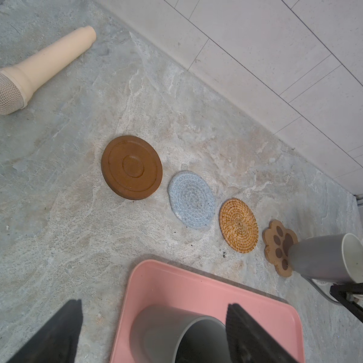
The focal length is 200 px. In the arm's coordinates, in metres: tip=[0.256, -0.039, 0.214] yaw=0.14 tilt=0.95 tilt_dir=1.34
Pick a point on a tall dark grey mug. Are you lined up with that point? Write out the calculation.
Tall dark grey mug: at (175, 333)
Spot straight below the gripper: (84, 290)
Error right in the image ≈ 0.074 m
Error up in the image ≈ -0.035 m
Image right, in the arm's axes = (cos(yaw), sin(yaw)) = (cos(0.14), sin(0.14)) = (0.990, 0.140)
Image up, in the arm's axes = (-sin(yaw), cos(yaw)) = (-0.140, 0.990)
Move = error right × image right + error up × image up = 0.074 × (0.990, 0.140) + (-0.035) × (-0.140, 0.990) = (0.078, -0.024) m
New position = tip + move = (0.256, -0.039) + (0.078, -0.024) = (0.334, -0.063) m
Length of the move = √(0.078² + (-0.024)²) = 0.082 m
Lined up (within 0.02 m)? 0.082 ≥ 0.02, so no
